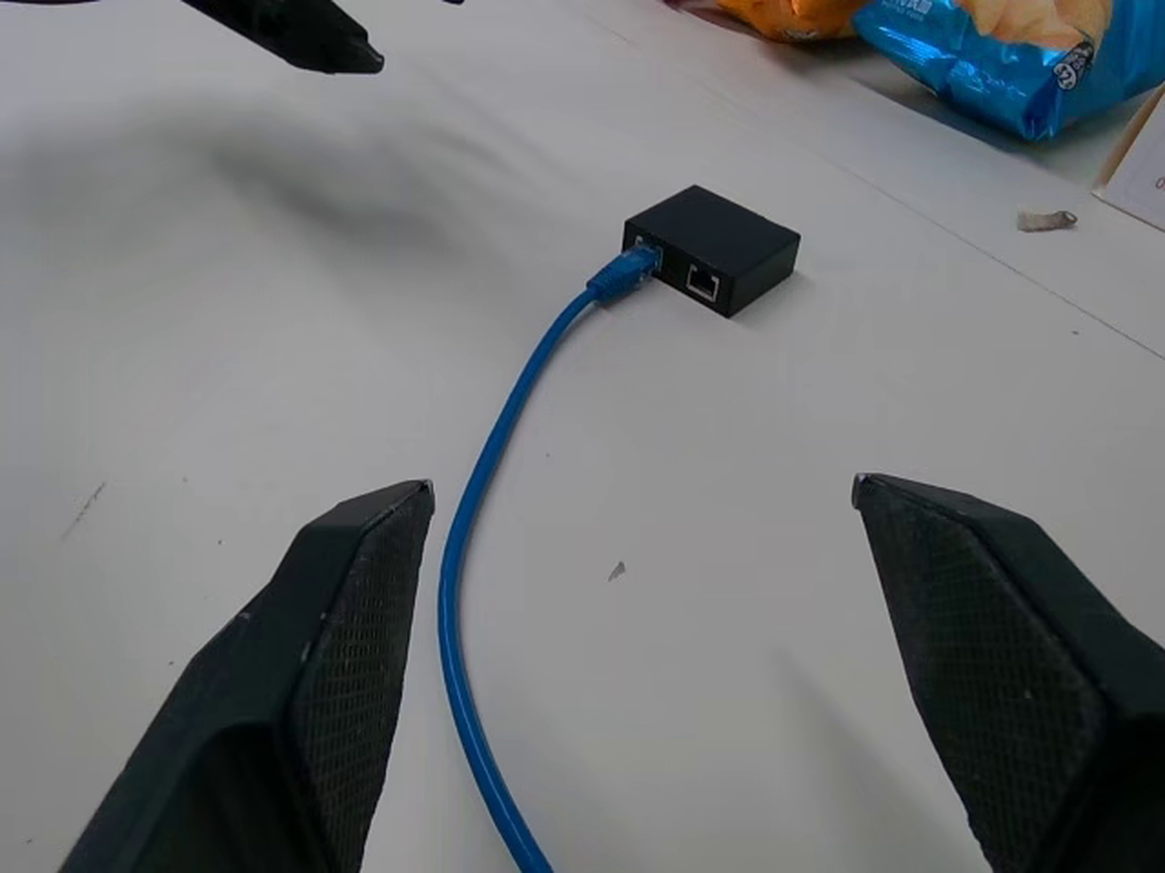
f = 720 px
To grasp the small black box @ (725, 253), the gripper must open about 0.059 m.
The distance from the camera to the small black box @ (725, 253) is 0.264 m.
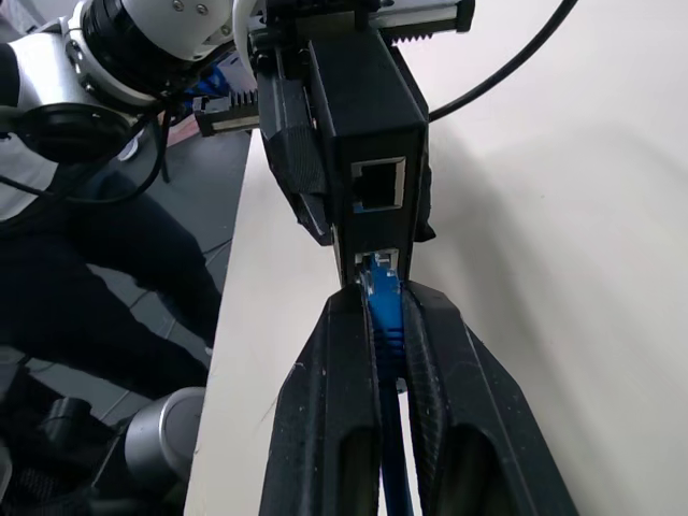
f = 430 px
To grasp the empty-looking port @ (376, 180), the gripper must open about 0.012 m.
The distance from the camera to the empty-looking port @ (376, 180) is 0.096 m.
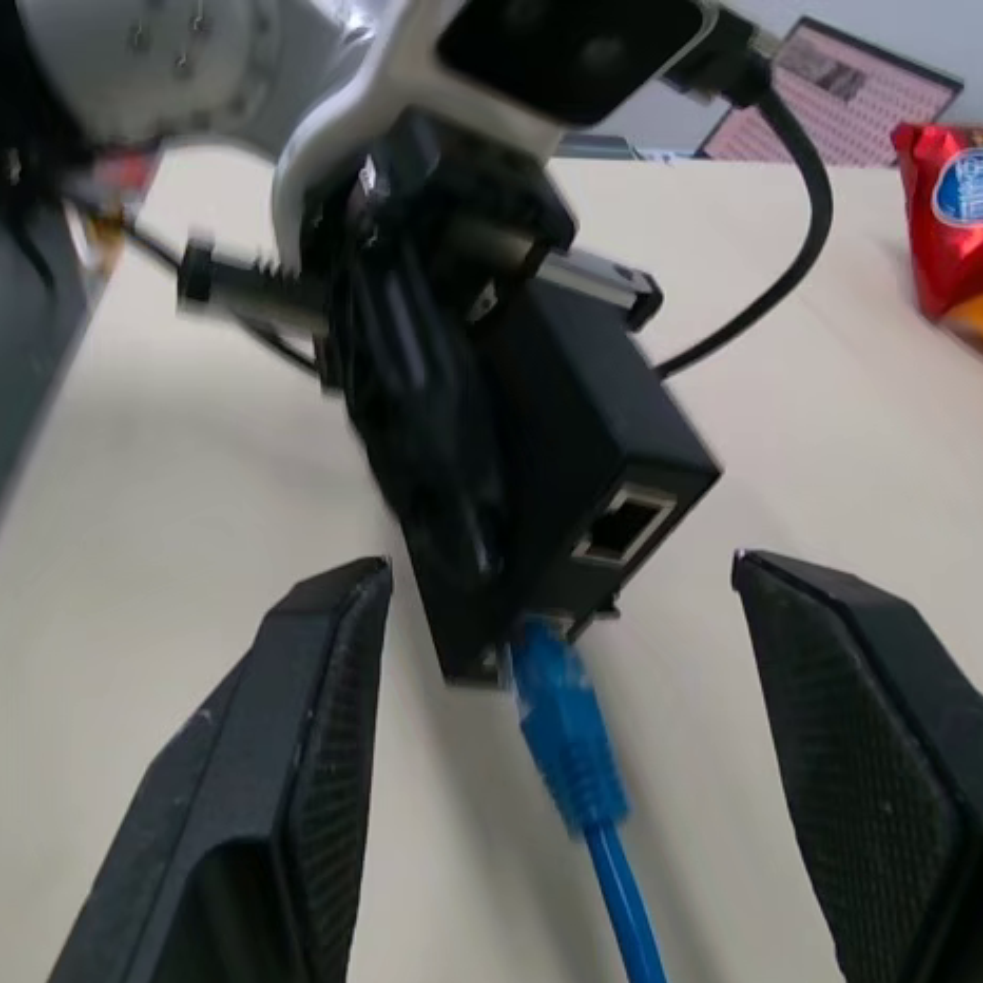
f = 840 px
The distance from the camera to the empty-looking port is 0.131 m.
